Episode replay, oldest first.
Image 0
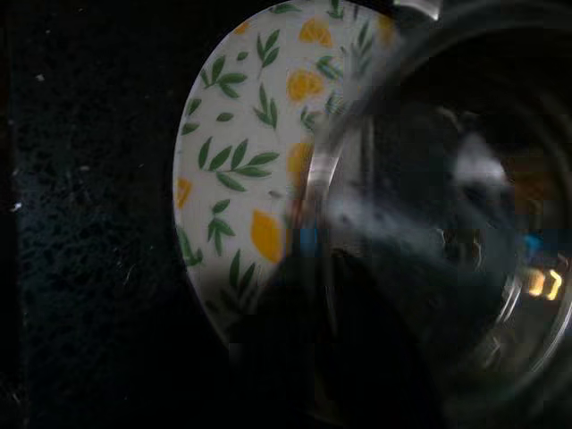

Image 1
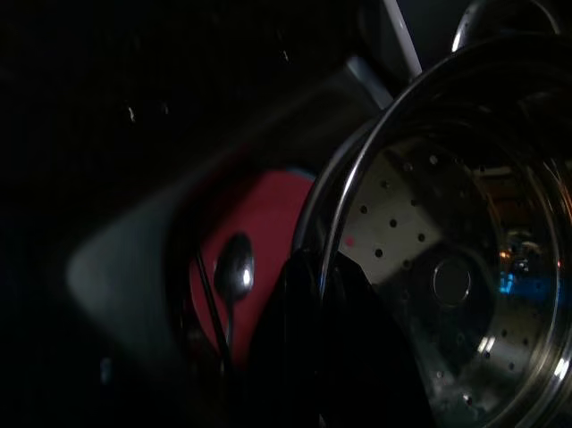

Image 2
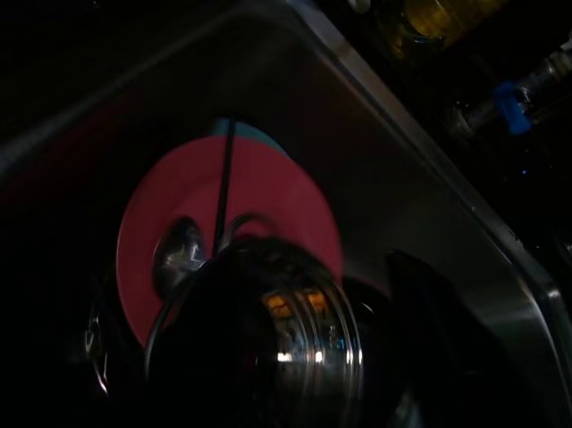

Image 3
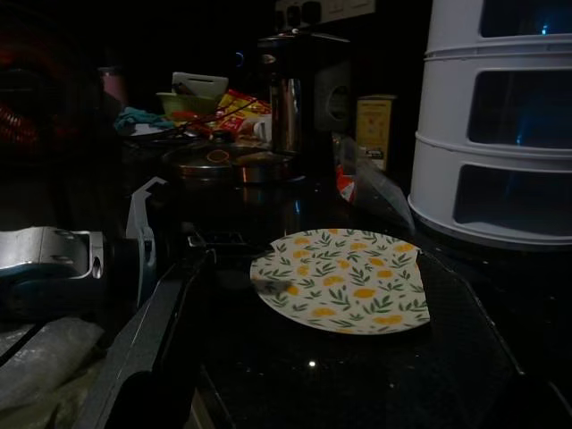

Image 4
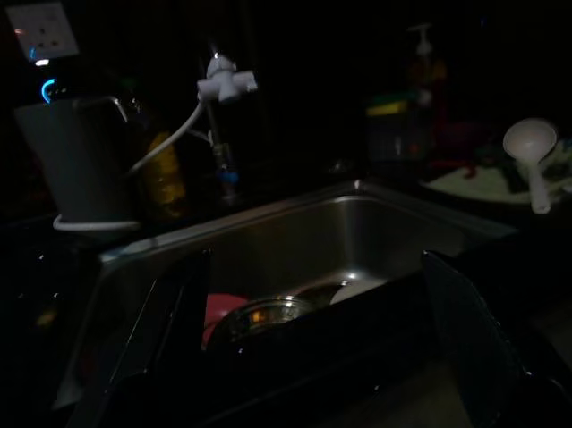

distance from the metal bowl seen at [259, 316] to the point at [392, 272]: 27.9 cm
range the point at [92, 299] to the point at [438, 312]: 55.3 cm
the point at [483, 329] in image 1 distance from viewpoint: 19.8 cm
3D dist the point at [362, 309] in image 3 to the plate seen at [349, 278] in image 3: 5.2 cm
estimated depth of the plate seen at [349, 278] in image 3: 34.9 cm
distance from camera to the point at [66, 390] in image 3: 24.5 cm
